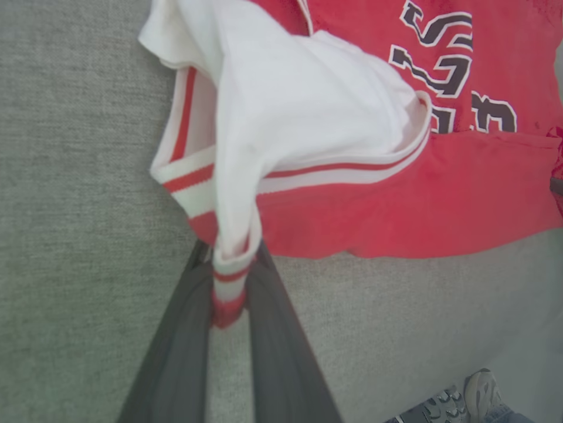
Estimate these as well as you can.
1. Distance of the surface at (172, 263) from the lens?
approximately 115 mm
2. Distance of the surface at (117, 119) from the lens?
approximately 102 mm
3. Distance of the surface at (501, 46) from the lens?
approximately 247 mm
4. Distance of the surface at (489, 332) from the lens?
approximately 259 mm
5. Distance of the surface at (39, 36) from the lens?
approximately 89 mm
